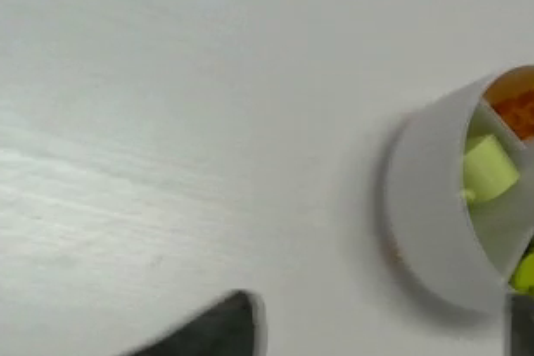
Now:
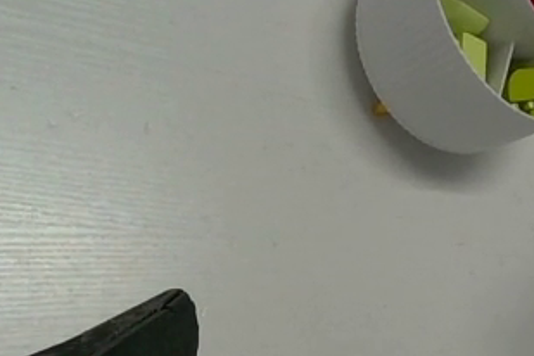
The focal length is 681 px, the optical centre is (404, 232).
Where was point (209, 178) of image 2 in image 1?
hidden
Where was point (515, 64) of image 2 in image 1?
[533, 247]
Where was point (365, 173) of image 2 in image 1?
[369, 317]
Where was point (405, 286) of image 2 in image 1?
out of view
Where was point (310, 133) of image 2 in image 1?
[320, 274]
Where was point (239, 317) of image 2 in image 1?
out of view
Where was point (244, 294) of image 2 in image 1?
out of view
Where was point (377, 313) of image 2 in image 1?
out of view
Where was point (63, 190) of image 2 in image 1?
[61, 321]
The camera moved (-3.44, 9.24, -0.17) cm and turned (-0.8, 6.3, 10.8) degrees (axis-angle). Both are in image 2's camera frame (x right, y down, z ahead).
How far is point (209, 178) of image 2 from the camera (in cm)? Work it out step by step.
Same point in image 1: hidden, so can't triangulate
Depth ≈ 36.0 cm
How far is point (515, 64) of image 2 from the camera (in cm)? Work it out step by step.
Same point in image 1: (533, 247)
Lens distortion: small
With the camera's turn undone = (533, 247) rotated by (0.8, -6.3, -10.8) degrees = (457, 220)
Parallax in y = 220 − 64 = 156 px
Pixels from centre = 220 − 232 = -12 px
Depth = (focal length × move down − pixels from centre × move ahead) / parallax = (681 × 9.24 − (-12) × (-0.17)) / 156 = (6292.44 − 2.04) / 156 = 6290.4 / 156 = 40.3 cm
